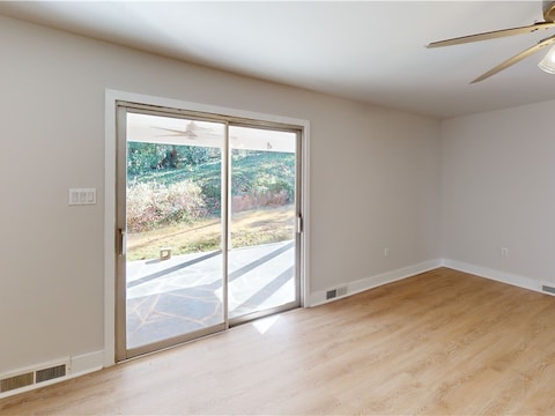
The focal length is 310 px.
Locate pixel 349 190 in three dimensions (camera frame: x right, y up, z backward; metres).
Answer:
(0.92, 0.23, -3.92)

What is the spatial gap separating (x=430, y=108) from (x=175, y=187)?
3.60 m

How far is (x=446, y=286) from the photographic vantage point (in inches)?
165

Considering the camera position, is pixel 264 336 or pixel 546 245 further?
pixel 546 245

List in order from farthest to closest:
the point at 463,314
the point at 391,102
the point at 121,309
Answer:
the point at 391,102 > the point at 463,314 > the point at 121,309

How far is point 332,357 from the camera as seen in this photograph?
2.49 metres

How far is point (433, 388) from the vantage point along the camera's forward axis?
6.91 ft

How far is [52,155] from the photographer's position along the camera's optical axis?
216cm

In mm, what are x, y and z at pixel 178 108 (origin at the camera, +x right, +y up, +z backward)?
(-838, 852, -2633)

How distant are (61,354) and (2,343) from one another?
1.16 ft

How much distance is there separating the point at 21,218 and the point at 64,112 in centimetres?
78

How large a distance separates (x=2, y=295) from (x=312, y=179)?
2.83 metres

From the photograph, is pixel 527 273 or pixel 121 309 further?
pixel 527 273

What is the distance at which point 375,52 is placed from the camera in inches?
97.3

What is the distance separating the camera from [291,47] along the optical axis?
7.84 feet

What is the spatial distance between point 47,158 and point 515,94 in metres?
4.68

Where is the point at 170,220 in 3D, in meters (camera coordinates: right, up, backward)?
(-0.93, -0.11, -2.70)

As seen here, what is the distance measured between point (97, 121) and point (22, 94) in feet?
1.47

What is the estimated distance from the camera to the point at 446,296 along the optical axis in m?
3.81

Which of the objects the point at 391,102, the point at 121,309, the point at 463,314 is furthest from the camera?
the point at 391,102

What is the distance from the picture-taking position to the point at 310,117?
3508mm

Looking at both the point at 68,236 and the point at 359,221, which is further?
the point at 359,221

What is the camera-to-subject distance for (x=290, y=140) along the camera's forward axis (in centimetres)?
344
